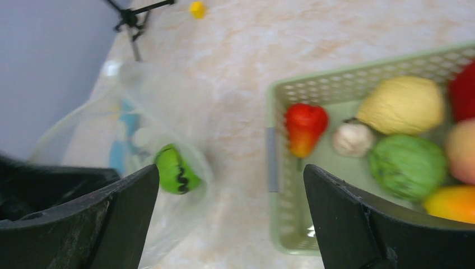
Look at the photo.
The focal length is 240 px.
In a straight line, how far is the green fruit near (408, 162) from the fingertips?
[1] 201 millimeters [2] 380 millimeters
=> [1]
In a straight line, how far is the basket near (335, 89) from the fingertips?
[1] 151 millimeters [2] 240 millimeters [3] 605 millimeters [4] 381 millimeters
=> [2]
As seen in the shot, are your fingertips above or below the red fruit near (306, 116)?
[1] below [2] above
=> [1]
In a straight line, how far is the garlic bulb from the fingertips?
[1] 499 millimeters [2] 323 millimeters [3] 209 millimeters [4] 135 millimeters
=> [3]
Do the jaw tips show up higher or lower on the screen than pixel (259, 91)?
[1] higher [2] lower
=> [2]
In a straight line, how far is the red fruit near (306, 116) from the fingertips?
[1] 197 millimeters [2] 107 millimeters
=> [1]
